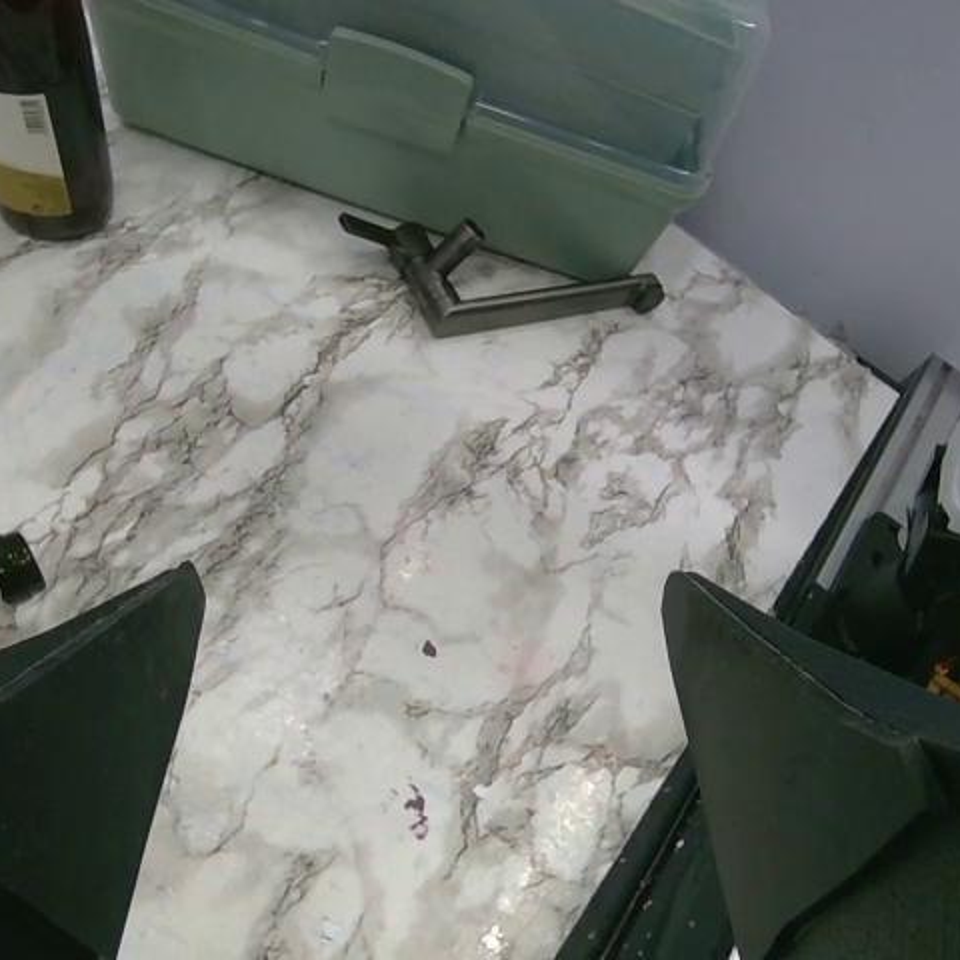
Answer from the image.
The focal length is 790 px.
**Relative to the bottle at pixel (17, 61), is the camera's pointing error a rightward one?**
yes

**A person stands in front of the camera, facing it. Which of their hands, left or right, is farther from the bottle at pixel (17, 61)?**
left

